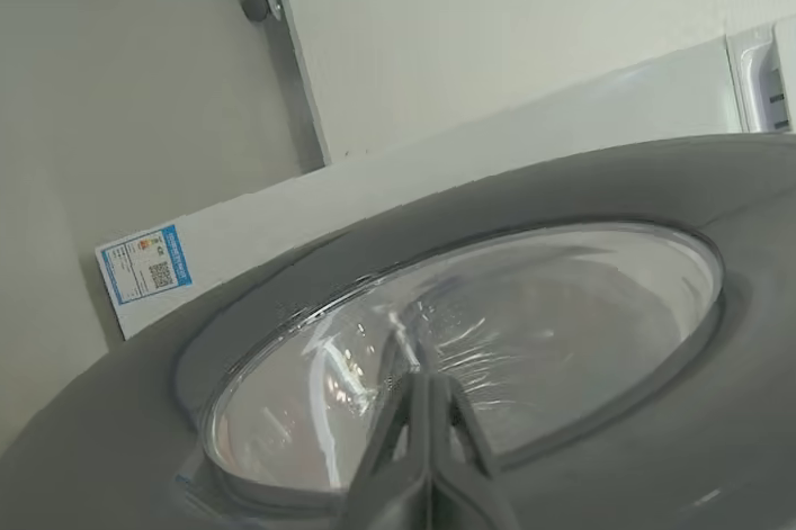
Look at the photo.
Operator: Please work out how wide the blue-edged label at pixel (146,262) is.
[A] 102 mm
[B] 70 mm
[C] 48 mm
[D] 150 mm
Robot: [B]
